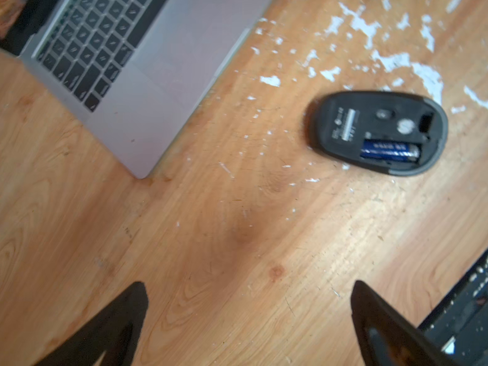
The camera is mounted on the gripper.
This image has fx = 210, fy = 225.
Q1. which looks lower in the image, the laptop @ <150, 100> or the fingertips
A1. In the image, the fingertips appear lower than the laptop @ <150, 100>.

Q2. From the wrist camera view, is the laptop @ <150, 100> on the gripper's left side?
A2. yes

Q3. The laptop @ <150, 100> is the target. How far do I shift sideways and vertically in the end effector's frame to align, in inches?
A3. To center the laptop @ <150, 100> on the tool axis, the gripper moves 3.9 in to the left and 2.1 in up.

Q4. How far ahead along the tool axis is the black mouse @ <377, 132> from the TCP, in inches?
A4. Roughly 3.7 in.

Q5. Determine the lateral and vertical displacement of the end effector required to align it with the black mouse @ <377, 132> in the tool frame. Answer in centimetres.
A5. The alignment correction needed for the black mouse @ <377, 132> in the tool frame is 10.2 cm to the right and 4.2 cm up.

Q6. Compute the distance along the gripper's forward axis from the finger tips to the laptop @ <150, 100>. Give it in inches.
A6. 6.6 in in the pointing direction.

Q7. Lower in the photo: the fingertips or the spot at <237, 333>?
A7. The spot at <237, 333> is lower in the photo.

